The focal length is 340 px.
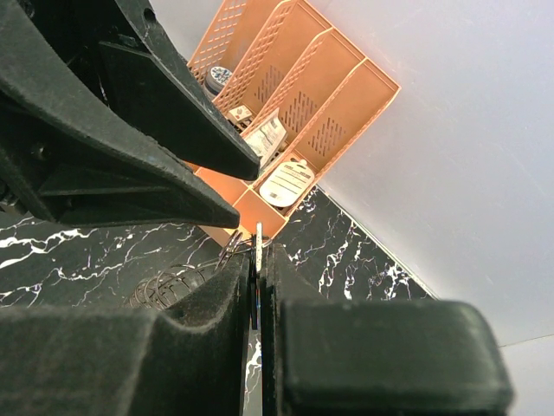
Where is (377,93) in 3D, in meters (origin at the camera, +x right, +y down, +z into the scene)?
(0.184, -0.216, 0.623)

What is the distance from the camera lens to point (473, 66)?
1.806 ft

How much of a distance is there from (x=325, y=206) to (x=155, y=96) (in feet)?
2.07

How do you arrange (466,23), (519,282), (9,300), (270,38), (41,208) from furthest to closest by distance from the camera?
(519,282) > (270,38) > (466,23) > (9,300) > (41,208)

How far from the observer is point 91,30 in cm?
13.2

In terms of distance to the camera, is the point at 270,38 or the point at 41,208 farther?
the point at 270,38

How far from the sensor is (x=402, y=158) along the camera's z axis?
68.4 cm

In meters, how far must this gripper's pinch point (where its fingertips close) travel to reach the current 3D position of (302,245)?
0.52

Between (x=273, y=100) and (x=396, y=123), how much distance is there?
24.2 cm

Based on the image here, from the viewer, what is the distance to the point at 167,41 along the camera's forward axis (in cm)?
14.3

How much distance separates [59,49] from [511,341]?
945 millimetres

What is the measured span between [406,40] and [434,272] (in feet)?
1.62

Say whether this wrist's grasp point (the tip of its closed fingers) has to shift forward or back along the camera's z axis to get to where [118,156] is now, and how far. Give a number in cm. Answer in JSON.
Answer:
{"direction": "back", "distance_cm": 3.3}

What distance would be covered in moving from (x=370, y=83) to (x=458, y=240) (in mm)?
372

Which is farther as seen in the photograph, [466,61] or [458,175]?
[458,175]

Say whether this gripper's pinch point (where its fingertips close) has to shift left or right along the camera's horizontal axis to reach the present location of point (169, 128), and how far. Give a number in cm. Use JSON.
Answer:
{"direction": "left", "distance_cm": 4.4}

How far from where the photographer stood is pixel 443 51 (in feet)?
1.85

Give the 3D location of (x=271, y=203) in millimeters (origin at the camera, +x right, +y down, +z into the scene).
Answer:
(-12, -15, 623)

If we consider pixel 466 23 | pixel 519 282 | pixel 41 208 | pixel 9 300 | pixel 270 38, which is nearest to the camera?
pixel 41 208

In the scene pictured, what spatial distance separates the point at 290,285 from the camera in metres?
0.09

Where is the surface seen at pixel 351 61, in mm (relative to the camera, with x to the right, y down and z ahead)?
(135, -271, 617)

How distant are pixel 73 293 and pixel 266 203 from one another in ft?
0.97

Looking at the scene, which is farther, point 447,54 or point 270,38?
point 270,38

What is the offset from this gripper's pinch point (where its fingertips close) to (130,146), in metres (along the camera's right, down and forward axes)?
(-0.043, -0.039, -0.031)

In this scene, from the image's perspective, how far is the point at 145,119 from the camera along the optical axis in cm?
16.1

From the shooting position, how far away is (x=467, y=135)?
0.61 metres

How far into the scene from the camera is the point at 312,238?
688 millimetres
